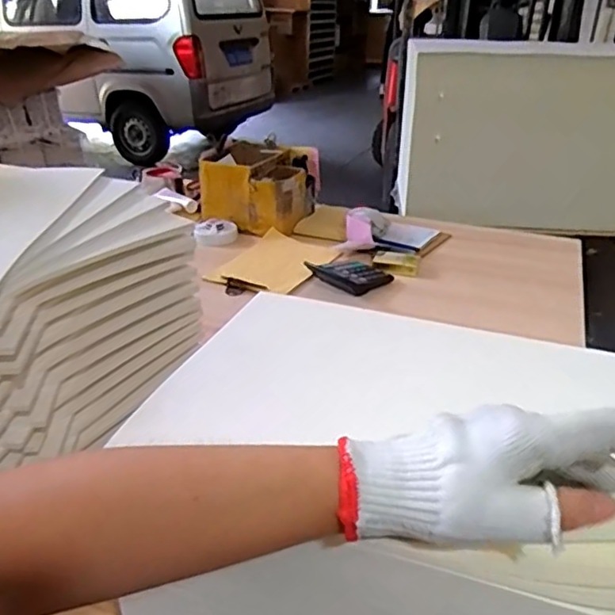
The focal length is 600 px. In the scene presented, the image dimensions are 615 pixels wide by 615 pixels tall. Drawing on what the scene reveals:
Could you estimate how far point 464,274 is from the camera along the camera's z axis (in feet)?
3.685

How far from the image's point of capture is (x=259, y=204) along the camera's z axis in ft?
4.043

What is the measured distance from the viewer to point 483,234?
1352mm

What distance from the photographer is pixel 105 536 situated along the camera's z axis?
27.6cm

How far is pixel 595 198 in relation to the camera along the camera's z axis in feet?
7.468

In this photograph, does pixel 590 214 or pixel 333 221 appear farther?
pixel 590 214

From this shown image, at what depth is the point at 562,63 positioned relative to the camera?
2.099 m

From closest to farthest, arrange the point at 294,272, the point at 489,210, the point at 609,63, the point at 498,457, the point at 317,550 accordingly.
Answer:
the point at 498,457, the point at 317,550, the point at 294,272, the point at 609,63, the point at 489,210

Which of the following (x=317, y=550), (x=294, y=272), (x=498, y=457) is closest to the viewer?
(x=498, y=457)

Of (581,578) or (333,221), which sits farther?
(333,221)

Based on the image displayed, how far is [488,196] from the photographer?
2372mm

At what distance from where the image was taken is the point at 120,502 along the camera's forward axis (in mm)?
277

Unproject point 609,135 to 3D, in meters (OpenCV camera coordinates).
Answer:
(1.100, -0.629, 2.176)

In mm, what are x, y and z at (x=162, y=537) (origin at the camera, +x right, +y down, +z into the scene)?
(-69, 110, 285)

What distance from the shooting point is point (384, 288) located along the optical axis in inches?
42.27

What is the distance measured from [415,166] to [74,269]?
2.001m

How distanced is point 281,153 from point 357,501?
1.147 metres

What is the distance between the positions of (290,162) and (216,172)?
7.29 inches

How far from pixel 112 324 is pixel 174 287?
96 millimetres

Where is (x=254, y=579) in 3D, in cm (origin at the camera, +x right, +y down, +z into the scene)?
(-3.3, 16.9, 37.0)

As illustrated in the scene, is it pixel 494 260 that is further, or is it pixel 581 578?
pixel 494 260

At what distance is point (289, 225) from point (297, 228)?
3.3 centimetres

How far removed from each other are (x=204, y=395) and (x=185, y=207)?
94.0cm
